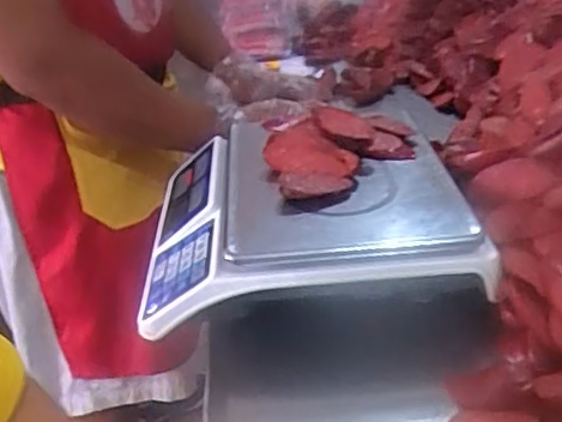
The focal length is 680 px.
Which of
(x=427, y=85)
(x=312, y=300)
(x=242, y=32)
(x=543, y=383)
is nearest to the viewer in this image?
(x=543, y=383)

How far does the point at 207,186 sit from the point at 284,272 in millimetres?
223

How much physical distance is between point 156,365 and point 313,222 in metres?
0.512

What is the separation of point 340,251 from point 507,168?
0.676 ft

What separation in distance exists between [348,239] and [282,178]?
0.104m

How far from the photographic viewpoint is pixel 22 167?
914mm

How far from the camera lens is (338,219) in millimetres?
630

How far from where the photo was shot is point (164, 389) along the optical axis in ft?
3.575

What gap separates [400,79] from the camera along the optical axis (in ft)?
4.065

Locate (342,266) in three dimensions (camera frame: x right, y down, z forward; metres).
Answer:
(0.053, 0.049, 0.599)

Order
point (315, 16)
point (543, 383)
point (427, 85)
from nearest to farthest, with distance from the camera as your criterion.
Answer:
point (543, 383)
point (427, 85)
point (315, 16)

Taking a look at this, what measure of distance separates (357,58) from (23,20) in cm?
77.2

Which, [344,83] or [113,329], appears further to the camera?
[344,83]

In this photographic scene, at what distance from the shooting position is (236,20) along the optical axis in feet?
4.958

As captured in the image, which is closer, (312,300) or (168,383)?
(312,300)

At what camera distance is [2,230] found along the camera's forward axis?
0.974 meters

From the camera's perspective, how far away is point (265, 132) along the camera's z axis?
0.827 m

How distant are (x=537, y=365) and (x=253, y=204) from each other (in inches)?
11.25

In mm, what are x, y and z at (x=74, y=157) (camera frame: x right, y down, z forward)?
(-277, -72, 911)

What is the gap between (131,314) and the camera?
1000 millimetres

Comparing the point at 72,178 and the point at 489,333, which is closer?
the point at 489,333

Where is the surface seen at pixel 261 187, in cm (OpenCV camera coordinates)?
(-1.9, -2.3, 67.5)

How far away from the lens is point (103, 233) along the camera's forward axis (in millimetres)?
964
